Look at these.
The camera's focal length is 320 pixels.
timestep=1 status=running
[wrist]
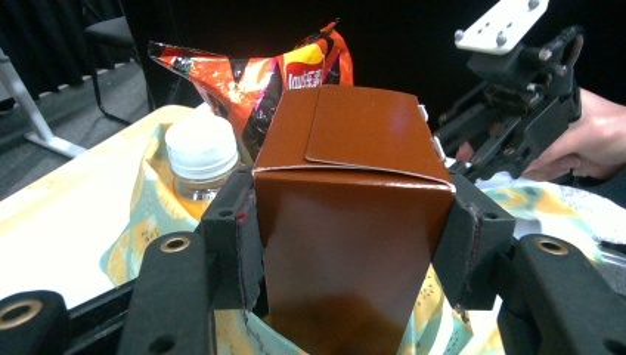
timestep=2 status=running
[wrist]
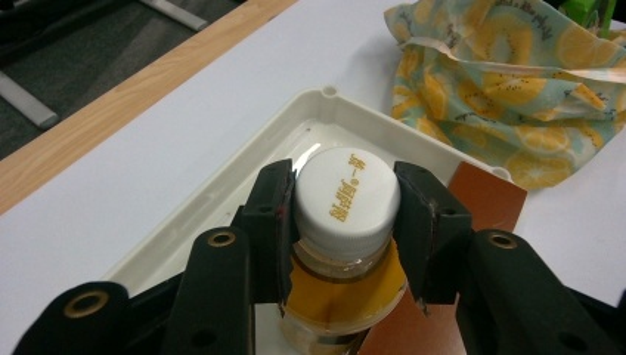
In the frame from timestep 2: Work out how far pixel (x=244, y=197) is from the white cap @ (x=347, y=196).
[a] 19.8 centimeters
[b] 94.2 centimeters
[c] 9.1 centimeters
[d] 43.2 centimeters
[a]
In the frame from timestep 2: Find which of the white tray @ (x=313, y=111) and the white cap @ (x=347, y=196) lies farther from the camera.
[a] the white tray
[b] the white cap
[a]
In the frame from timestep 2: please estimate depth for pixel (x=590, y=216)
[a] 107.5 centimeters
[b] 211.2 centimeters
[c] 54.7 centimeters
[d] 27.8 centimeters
[d]
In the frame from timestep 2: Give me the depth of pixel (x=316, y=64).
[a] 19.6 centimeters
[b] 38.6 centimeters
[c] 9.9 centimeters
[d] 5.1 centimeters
[b]
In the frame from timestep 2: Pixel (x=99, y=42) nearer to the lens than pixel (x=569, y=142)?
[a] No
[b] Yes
[a]
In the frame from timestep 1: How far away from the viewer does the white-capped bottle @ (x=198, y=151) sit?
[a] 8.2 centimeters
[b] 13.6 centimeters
[b]
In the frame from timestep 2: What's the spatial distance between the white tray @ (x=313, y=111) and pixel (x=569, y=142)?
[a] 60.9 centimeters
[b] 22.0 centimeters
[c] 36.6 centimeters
[b]
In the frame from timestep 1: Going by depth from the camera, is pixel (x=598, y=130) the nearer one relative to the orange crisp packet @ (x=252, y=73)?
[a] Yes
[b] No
[b]
